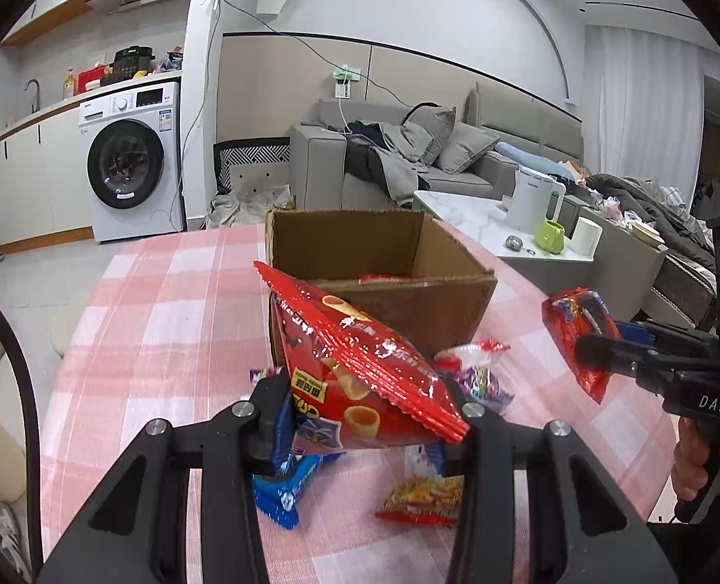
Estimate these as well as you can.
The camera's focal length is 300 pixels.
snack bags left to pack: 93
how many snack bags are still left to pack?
93 snack bags
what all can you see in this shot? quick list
Snack bags, cardboard box, checked tablecloth, grippers, washing machine, sofa, pitcher, cups
Please report how much more distance separates the camera from the point at 425,187 than from the big red snack bag at pixel 362,359. Measure in m. Just the number.
1.48
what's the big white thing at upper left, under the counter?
It's a front-loading washing machine.
What is the direct line distance between the pink checked tablecloth at pixel 172,320 and the big red snack bag at pixel 362,359 (m)? Just the number.
0.32
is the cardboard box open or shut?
Open at the top
Is it the case that the point at 395,435 is closer to the camera than the pink checked tablecloth at pixel 172,320?
yep
Of the point at 402,159 and the side table at pixel 464,214, which sits deeper in the scene?
point at 402,159
